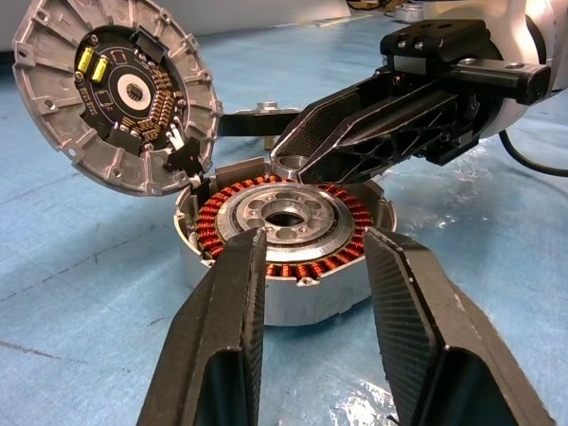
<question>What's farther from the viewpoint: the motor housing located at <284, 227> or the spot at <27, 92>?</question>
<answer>motor housing located at <284, 227></answer>
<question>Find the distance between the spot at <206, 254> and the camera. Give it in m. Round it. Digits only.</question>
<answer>0.15</answer>
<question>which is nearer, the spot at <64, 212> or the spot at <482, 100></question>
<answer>spot at <482, 100></answer>
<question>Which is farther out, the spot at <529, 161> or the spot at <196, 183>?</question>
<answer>spot at <529, 161></answer>
